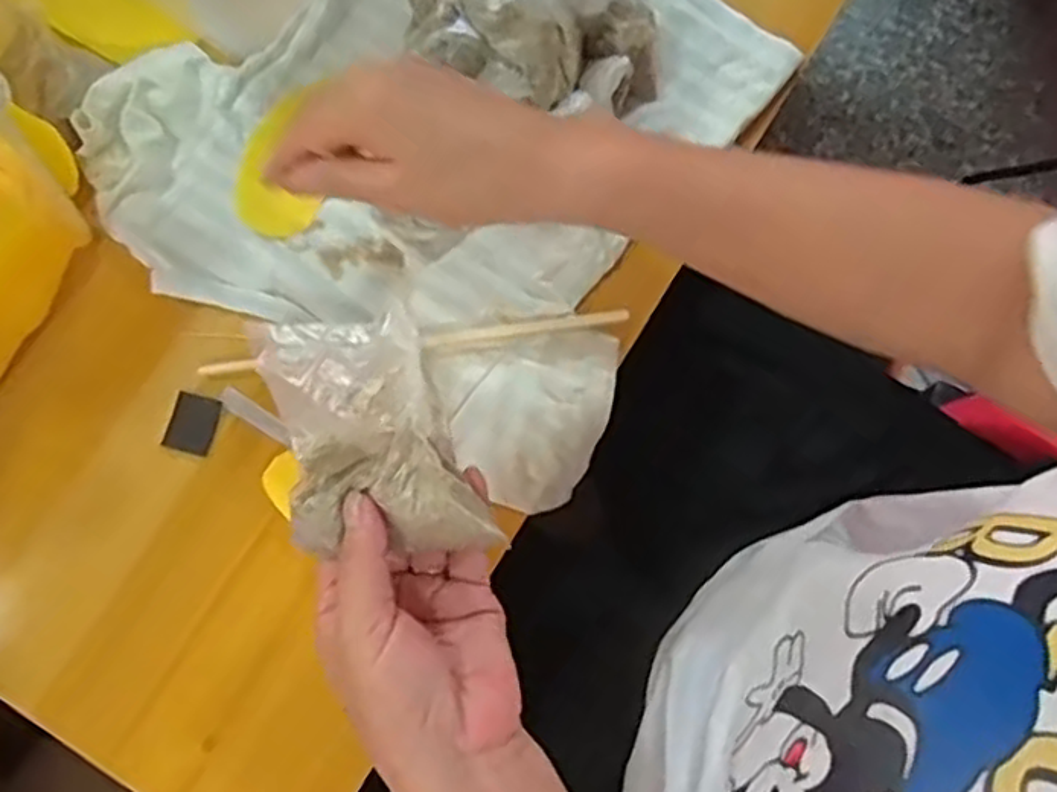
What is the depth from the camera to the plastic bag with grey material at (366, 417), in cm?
36.1
